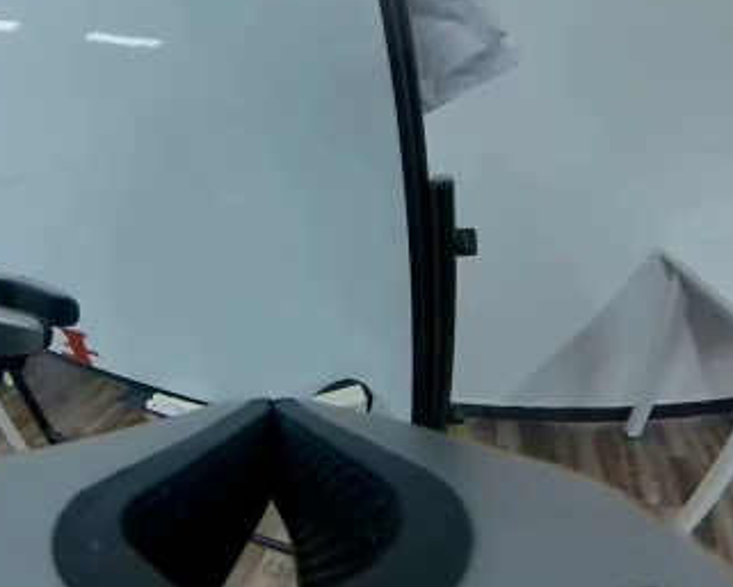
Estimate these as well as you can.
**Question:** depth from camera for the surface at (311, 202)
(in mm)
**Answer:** That's 318 mm.

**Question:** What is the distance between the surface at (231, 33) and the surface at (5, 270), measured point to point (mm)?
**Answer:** It comes to 784 mm.

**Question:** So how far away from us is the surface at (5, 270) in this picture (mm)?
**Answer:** It's roughly 517 mm from the lens.

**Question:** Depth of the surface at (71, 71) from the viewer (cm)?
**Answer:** About 28.1 cm from the camera.

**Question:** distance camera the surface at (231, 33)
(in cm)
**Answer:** I'd estimate 24.9 cm.

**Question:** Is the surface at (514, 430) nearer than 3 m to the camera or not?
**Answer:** yes

